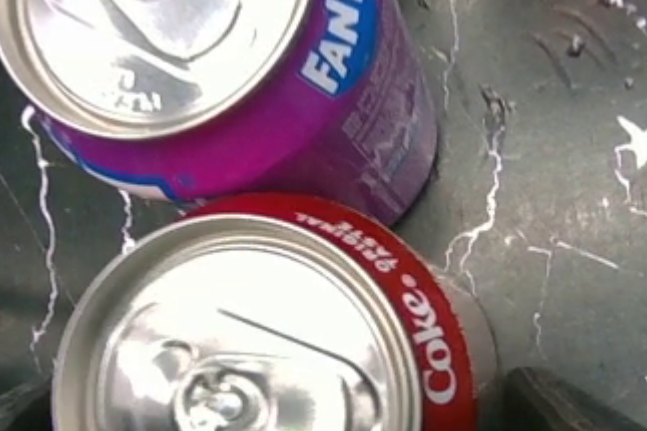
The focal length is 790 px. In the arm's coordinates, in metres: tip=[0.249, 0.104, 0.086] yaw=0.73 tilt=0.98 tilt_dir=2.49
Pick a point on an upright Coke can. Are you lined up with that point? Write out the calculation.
Upright Coke can: pixel (239, 397)
Where the gripper would land if lowered straight down: (297, 382)
Offset right in the image ≈ 0.005 m (measured parallel to the ground, though from here the point appears left of the landing spot)
Offset up in the image ≈ 0.000 m
Image right, in the arm's axes = (cos(yaw), sin(yaw)) = (cos(0.73), sin(0.73)) = (0.745, 0.667)
Image up, in the arm's axes = (-sin(yaw), cos(yaw)) = (-0.667, 0.745)
Move = offset right * image right + offset up * image up = 0.005 * (0.745, 0.667) + 0.000 * (-0.667, 0.745) = (0.004, 0.003) m
New position = tip + move = (0.249, 0.104) + (0.004, 0.003) = (0.253, 0.107) m
Length of the move = sqrt(0.004^2 + 0.003^2) = 0.005 m
Lined up (within 0.02 m)? 0.005 < 0.02, so yes
